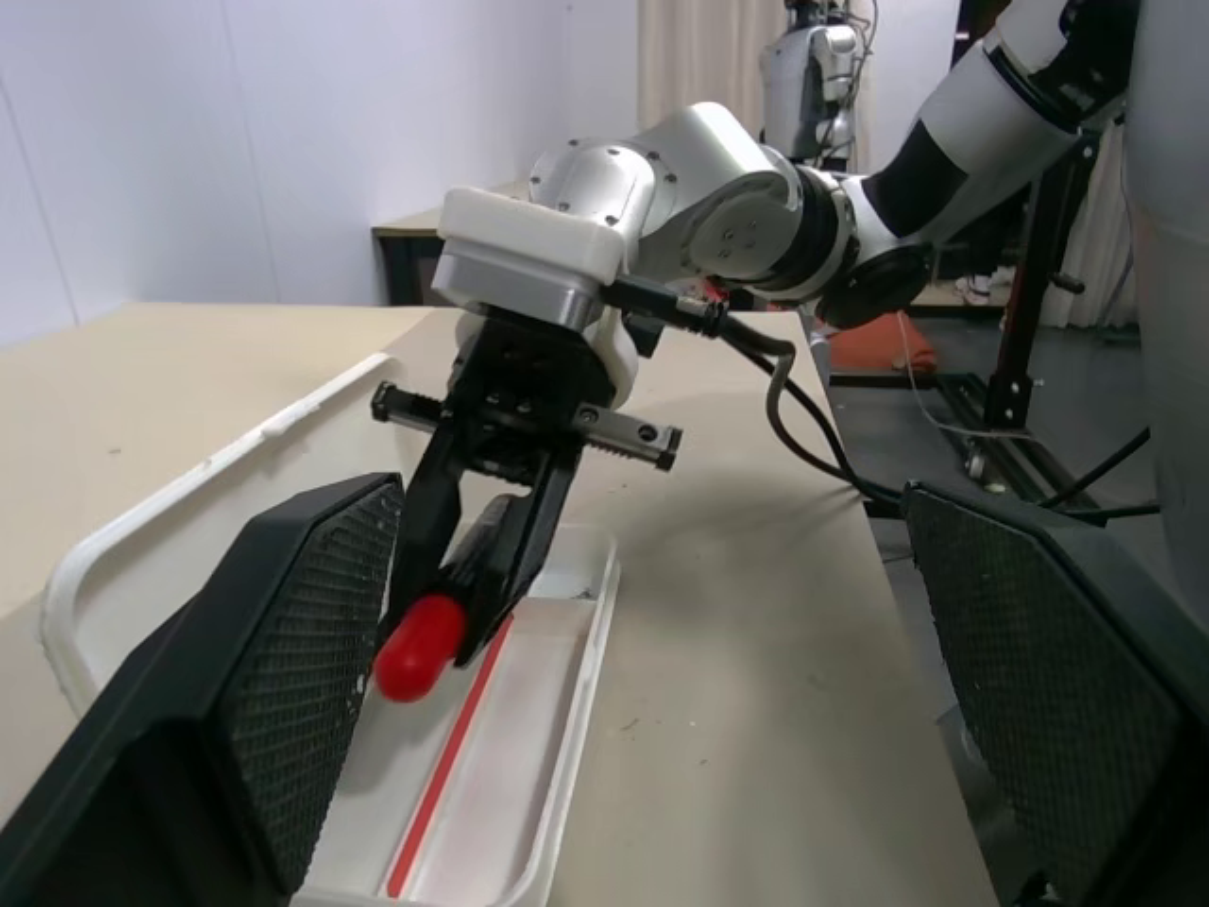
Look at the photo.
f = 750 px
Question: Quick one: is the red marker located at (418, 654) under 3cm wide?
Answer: Yes.

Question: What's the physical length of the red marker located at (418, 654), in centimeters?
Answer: 3.3cm.

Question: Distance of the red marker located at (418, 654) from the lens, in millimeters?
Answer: 208mm.

